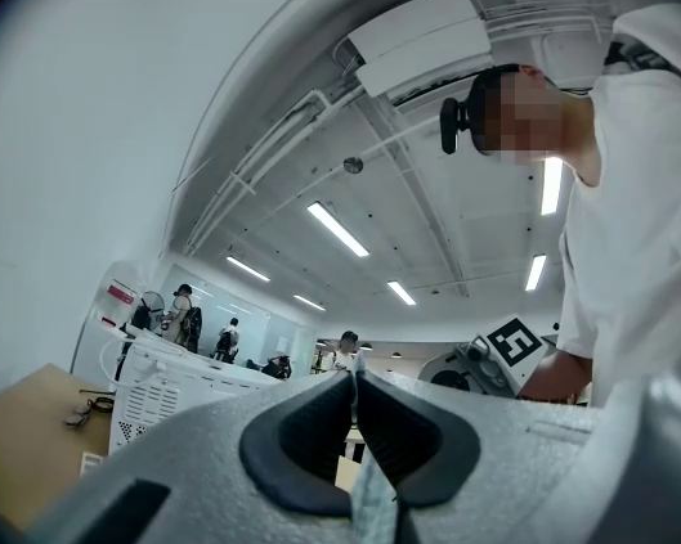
The image puts the spot at (403, 147) at a depth of 189 cm.
Of the spot at (389, 171) and the spot at (327, 203), the shallower in depth is the spot at (389, 171).
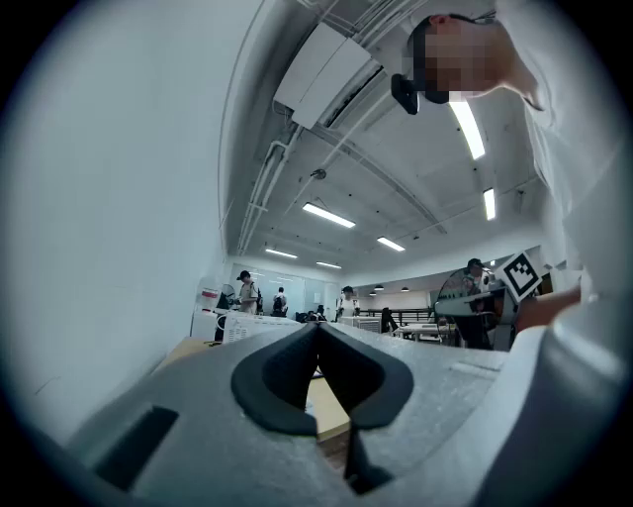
The image puts the spot at (194, 283) at a depth of 141 cm.
Of the spot at (185, 271) and the spot at (274, 280), the shallower in depth is the spot at (185, 271).
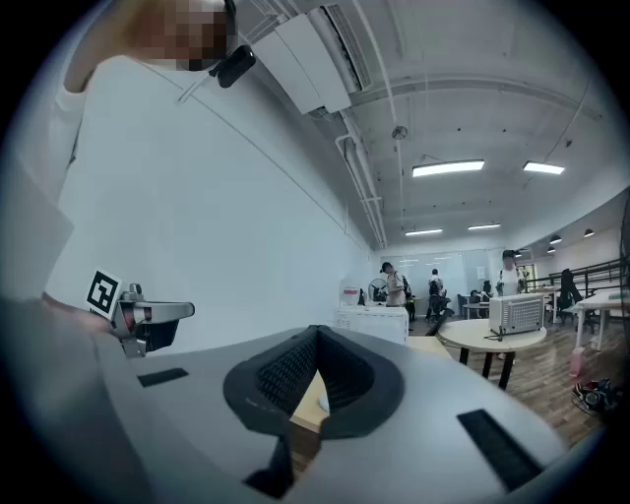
The image puts the spot at (268, 147) at a depth of 109 cm.
Of the spot at (261, 140) and the spot at (392, 198), the shallower in depth is the spot at (261, 140).
